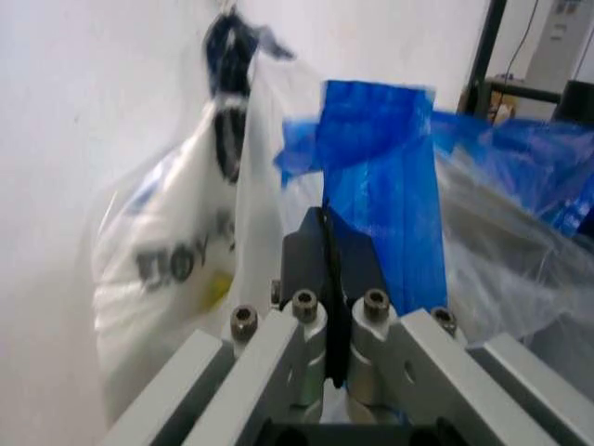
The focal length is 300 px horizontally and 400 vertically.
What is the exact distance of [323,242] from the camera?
0.117 metres

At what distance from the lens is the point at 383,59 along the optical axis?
456 mm

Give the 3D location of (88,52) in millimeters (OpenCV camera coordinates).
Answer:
(-186, -116, 267)

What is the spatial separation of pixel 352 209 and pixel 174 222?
0.833 feet

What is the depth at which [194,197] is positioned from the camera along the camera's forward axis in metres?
0.337

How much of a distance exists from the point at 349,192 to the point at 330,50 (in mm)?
314

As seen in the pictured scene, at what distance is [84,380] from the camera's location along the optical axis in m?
0.365

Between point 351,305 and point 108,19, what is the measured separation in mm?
299

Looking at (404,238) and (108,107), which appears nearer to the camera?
(404,238)

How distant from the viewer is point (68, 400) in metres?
0.361

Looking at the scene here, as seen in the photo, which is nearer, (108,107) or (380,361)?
(380,361)

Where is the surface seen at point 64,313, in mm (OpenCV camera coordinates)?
(-254, 73, 328)

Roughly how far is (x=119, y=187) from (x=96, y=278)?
0.240ft

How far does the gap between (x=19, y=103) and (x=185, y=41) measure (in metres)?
0.147

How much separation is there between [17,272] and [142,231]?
118 millimetres

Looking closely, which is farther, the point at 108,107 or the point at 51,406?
the point at 51,406

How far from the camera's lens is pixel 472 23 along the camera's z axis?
54.2 cm

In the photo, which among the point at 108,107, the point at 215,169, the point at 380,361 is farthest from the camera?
the point at 215,169

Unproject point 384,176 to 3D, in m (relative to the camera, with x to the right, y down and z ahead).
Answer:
(0.040, -0.016, 0.134)

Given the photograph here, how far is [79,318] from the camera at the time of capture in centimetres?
33.8

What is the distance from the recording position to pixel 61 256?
309 mm

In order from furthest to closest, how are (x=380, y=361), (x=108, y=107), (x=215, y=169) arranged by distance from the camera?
(x=215, y=169)
(x=108, y=107)
(x=380, y=361)

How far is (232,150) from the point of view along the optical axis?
0.341m
